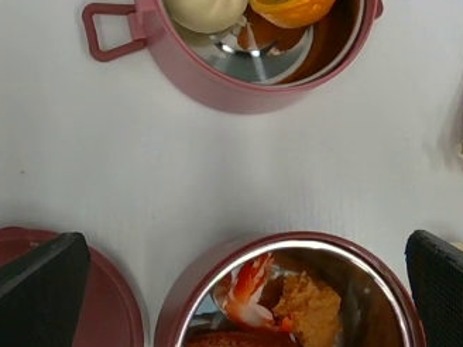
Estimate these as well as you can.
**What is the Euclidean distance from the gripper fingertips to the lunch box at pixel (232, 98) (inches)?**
About 8.2 in.

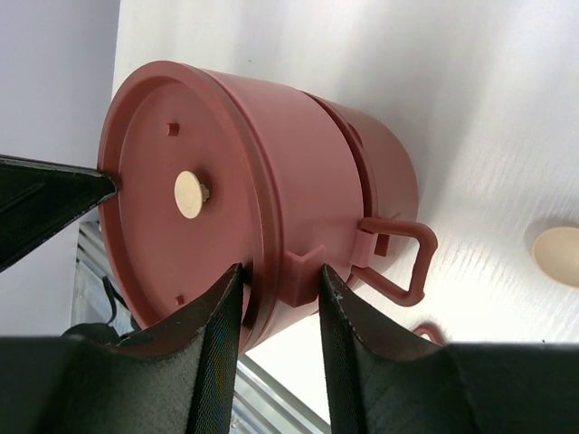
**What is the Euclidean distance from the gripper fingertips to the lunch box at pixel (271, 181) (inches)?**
About 1.7 in.

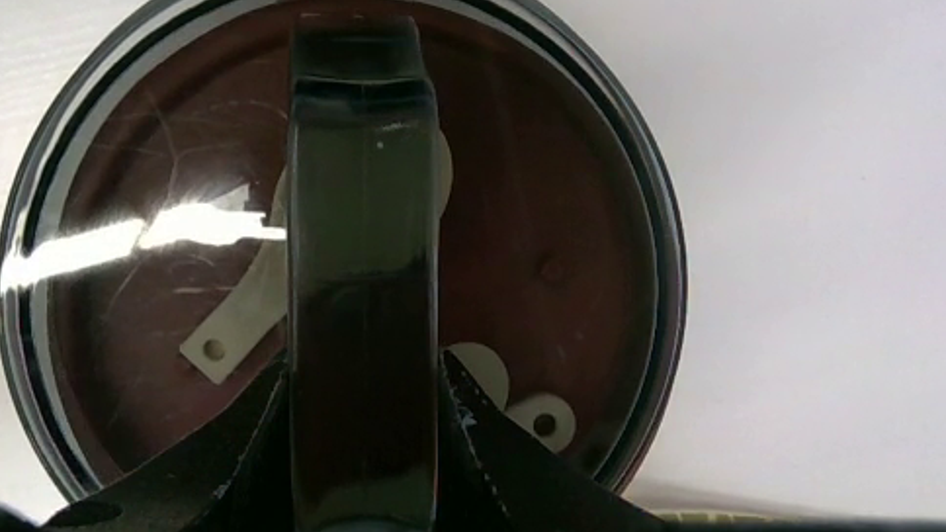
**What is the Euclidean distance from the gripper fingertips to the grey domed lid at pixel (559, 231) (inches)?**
About 2.2 in.

